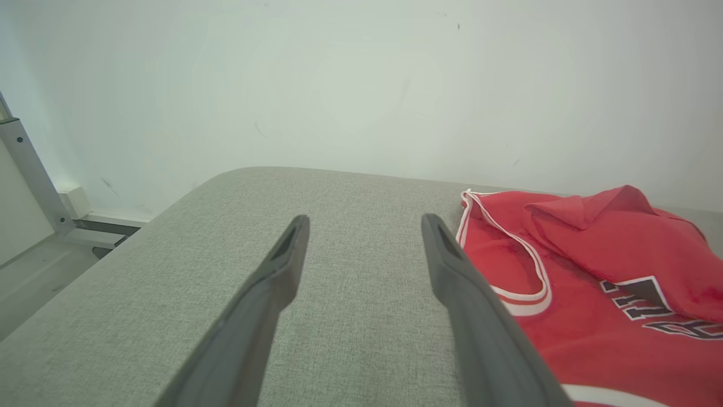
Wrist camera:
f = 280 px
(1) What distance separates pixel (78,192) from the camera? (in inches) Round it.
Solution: 28 in or so.
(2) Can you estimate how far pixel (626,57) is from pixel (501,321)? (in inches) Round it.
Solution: Best guess: 28 in.
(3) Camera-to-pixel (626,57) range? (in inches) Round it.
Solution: That's 19 in.
